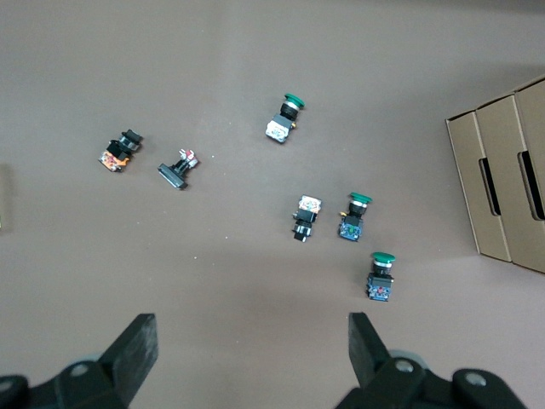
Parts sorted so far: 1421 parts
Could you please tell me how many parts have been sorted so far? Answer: So far, 1421 parts have been sorted.
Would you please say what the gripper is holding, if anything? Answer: The gripper isn't holding anything; its black jaws are apart with nothing between them.
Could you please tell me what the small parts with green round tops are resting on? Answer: They are resting on a plain grey surface.
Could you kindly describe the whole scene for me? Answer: Six small parts, some with green round tops and others mostly black and white, are scattered over a plain grey surface. Tan box-like items with dark slots stand at the right edge. Two black gripper jaws reach in from the bottom of the view.
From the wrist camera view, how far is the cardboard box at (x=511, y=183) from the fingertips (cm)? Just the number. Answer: 43
